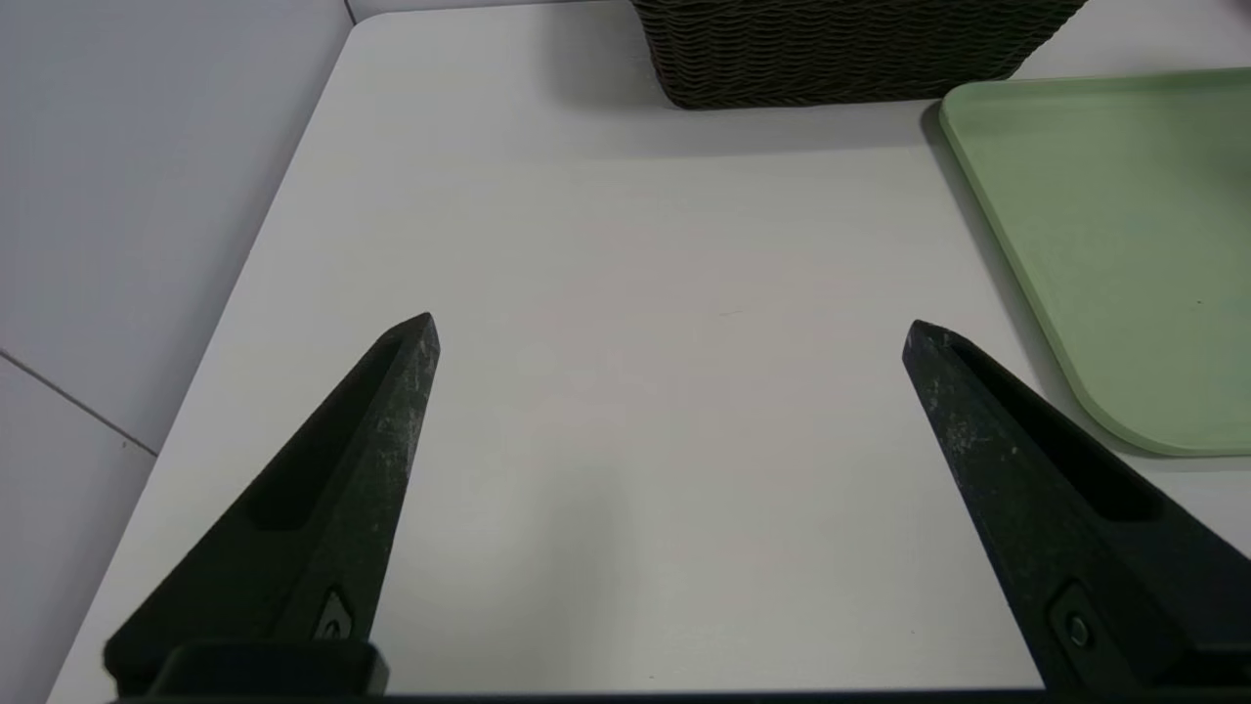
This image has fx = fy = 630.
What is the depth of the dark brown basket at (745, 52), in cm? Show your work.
True size: about 23.7 cm
Edges: (651, 54), (1029, 54)
Apparent size = 1029 - 651 = 378 px
Distance = focal length * true size / apparent size = 630 * 23.7 / 378 = 39.5 cm
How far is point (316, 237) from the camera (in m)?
0.38
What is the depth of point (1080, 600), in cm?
7.5
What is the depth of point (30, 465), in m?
0.25
